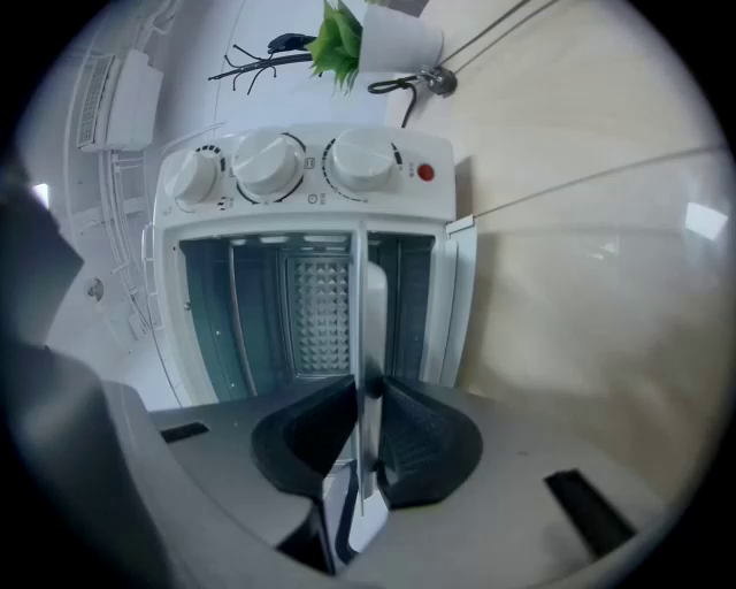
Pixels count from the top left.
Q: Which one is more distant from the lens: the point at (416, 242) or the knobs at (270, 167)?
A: The more distant is the point at (416, 242).
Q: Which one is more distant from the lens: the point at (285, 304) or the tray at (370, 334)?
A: The more distant is the point at (285, 304).
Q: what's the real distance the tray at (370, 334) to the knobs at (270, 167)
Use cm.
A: About 11.3 cm, straight-line.
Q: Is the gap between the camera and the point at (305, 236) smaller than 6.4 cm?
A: nope
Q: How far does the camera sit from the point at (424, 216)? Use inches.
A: About 4.5 in.
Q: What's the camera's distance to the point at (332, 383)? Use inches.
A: The depth is 3.4 in.
